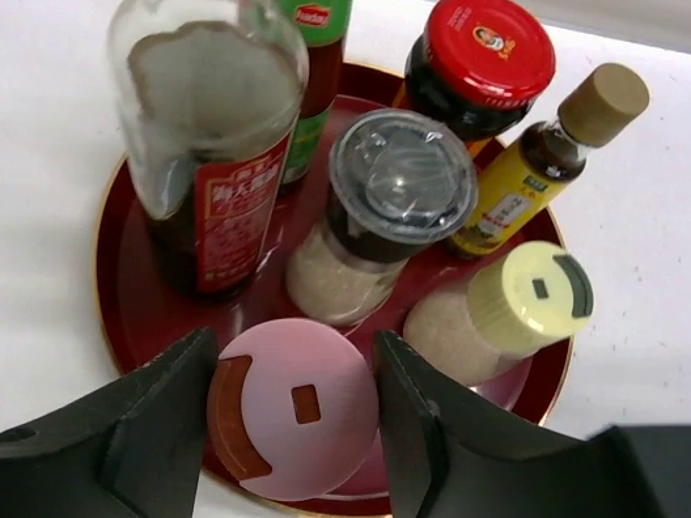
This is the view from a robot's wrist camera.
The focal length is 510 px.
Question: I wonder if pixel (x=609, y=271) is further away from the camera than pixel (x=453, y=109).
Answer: yep

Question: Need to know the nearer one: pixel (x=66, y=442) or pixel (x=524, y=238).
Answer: Pixel (x=66, y=442) is closer.

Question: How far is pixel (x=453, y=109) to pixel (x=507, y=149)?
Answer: roughly 5.1 centimeters

